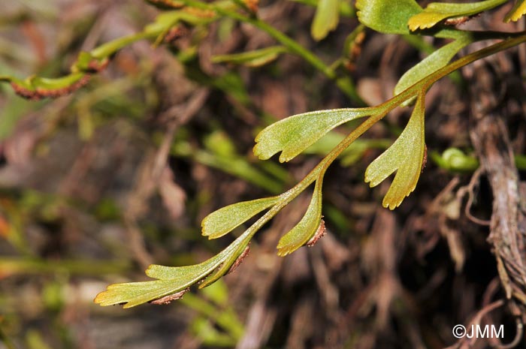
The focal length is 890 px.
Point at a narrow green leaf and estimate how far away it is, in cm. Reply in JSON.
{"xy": [168, 278], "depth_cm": 6.6}
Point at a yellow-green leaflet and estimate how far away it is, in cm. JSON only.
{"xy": [302, 132], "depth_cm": 6.6}
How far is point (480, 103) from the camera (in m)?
0.087
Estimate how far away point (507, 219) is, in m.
0.079
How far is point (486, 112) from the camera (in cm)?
8.6
